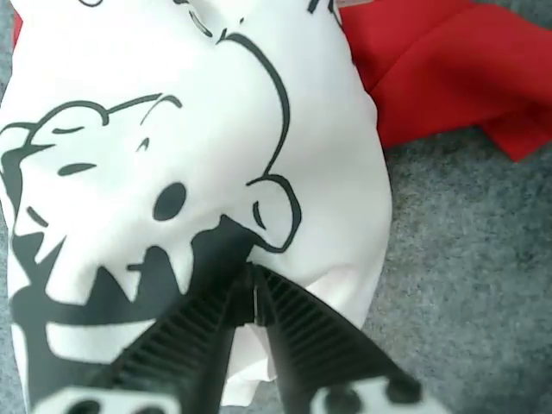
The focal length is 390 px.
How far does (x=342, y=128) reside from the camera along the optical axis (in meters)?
0.123

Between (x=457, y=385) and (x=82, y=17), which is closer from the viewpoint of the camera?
(x=82, y=17)

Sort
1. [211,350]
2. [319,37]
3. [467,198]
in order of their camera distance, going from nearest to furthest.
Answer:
[211,350], [319,37], [467,198]

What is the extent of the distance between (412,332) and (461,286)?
0.034m

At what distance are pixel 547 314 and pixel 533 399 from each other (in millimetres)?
50

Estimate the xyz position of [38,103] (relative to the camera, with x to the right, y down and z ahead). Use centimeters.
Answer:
(-8.2, -3.7, 13.6)

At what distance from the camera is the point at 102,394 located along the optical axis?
2.90 inches

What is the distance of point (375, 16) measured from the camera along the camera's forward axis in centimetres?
14.0

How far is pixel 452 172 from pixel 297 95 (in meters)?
0.102

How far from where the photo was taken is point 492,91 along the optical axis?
0.459 feet

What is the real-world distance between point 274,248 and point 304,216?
14mm

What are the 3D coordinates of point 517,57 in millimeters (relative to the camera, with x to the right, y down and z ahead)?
(81, -50, 130)

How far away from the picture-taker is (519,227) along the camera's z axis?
7.20 inches

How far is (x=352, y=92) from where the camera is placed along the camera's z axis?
0.410 ft

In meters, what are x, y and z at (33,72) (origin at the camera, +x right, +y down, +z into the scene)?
(-0.087, -0.049, 0.140)

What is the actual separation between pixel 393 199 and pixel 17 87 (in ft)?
0.528

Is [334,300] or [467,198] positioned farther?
[467,198]

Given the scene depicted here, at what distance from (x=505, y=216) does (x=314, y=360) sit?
0.140m

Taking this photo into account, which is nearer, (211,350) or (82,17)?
(211,350)

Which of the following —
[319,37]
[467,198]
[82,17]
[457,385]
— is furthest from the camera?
[457,385]

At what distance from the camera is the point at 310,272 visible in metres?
0.130

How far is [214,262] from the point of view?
11.3 cm

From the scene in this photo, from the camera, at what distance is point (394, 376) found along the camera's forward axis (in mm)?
81
